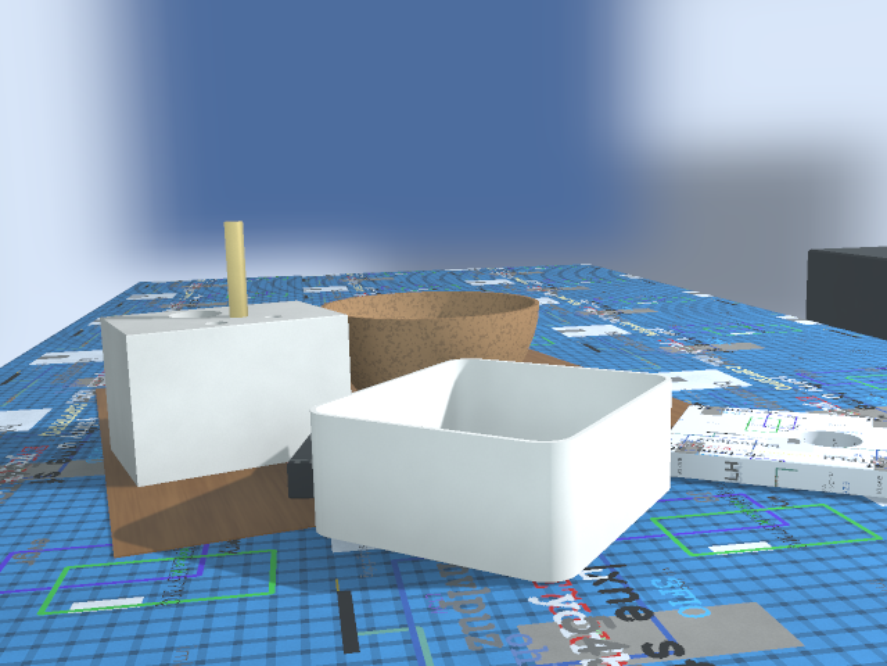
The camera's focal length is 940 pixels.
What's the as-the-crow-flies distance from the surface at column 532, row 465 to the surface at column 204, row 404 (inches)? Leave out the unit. 8.4
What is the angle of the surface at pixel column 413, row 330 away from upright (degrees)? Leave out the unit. 6
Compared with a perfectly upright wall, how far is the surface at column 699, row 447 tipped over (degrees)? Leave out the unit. 89
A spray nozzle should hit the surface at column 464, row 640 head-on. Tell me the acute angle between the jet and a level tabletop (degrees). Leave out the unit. 90
